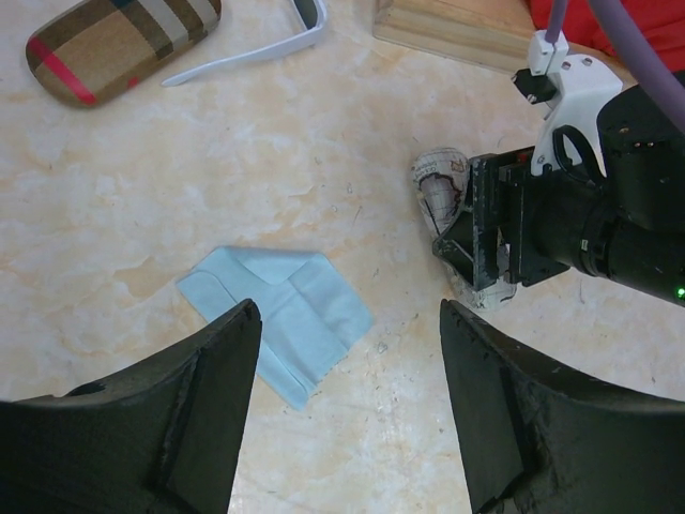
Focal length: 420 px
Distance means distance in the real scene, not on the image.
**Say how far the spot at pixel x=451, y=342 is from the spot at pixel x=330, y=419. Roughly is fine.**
9 in

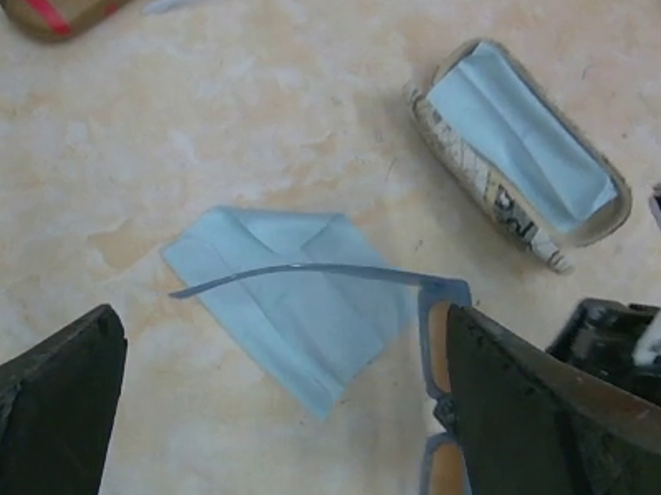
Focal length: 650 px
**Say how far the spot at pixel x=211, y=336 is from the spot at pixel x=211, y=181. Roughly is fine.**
4 in

